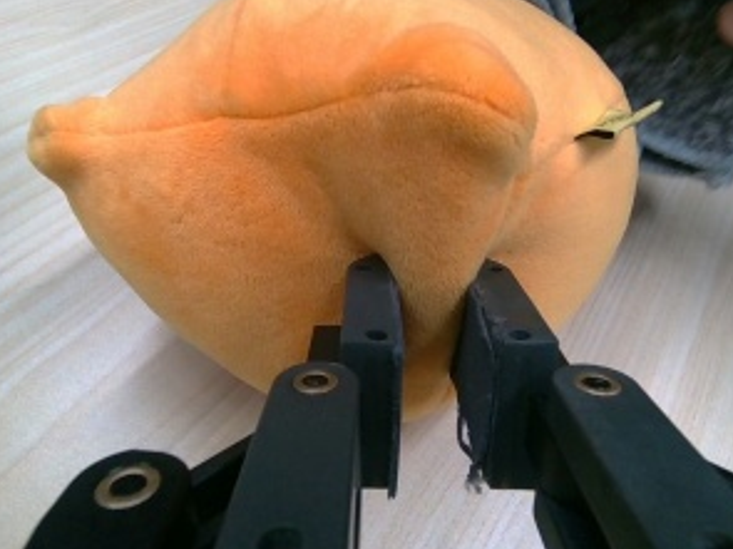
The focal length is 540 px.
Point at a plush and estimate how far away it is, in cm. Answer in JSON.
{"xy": [349, 125], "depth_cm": 9.0}
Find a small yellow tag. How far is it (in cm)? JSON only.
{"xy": [617, 120], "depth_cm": 11.9}
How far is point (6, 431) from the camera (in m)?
0.143
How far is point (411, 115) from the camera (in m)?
0.084
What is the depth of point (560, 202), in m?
0.113
